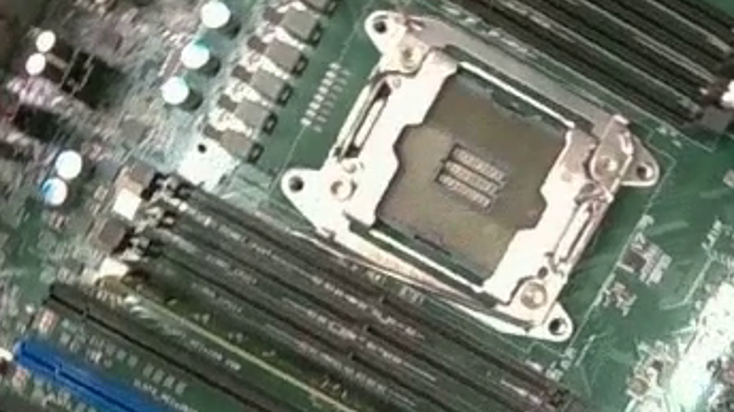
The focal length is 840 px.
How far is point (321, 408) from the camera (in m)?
0.276
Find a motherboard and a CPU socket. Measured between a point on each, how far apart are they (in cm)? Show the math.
Motherboard: at (376, 248), depth ≈ 26.9 cm
CPU socket: at (472, 178), depth ≈ 26.6 cm
Gap across the image ≈ 3.8 cm
Depth gap = 26.9 - 26.6 = 0.3 cm
Total distance = √(gap across the image² + depth gap²) = √(3.8² + 0.3²) = 3.8 cm
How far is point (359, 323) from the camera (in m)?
0.268
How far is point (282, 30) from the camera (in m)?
0.263
